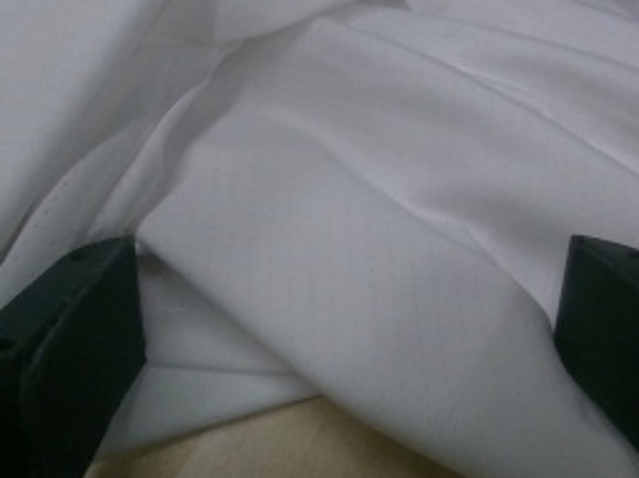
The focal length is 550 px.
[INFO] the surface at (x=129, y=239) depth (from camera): 9 cm
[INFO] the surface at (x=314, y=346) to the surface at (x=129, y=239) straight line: 3 cm
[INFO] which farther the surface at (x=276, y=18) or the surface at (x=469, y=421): The surface at (x=276, y=18)
